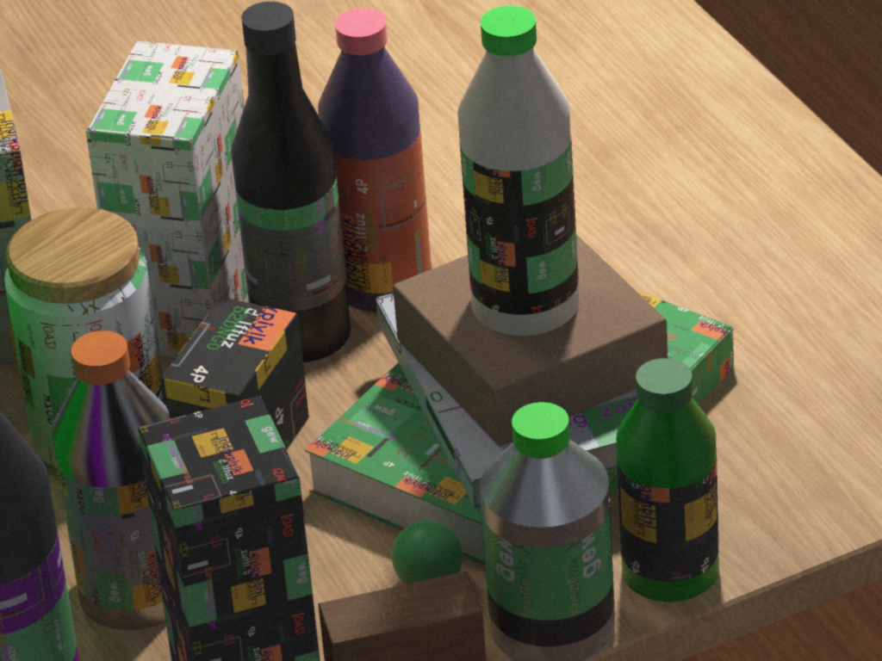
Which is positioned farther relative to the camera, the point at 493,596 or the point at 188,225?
the point at 188,225

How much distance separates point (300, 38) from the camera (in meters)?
2.579

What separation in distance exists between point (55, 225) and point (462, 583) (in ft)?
1.083

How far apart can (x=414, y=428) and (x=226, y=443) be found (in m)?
0.275

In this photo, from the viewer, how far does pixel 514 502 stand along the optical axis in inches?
79.75

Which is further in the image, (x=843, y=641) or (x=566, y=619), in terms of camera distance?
(x=843, y=641)

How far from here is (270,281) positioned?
2.270 meters

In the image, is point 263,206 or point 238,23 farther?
point 238,23

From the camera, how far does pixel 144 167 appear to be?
2228 millimetres

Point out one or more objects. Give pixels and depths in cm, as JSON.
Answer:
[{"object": "bottle", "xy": [518, 183], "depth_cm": 209.6}]

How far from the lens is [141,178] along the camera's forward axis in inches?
87.96

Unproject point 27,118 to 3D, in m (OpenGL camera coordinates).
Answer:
(-0.273, 0.140, -2.525)

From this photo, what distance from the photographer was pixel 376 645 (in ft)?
6.685

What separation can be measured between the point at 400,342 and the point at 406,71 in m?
0.355

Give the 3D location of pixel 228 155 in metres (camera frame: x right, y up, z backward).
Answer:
(-0.127, 0.104, -2.283)

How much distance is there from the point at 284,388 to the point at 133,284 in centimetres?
11.4

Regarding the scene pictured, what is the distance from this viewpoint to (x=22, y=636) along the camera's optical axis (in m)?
1.965

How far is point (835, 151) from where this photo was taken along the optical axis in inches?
96.06
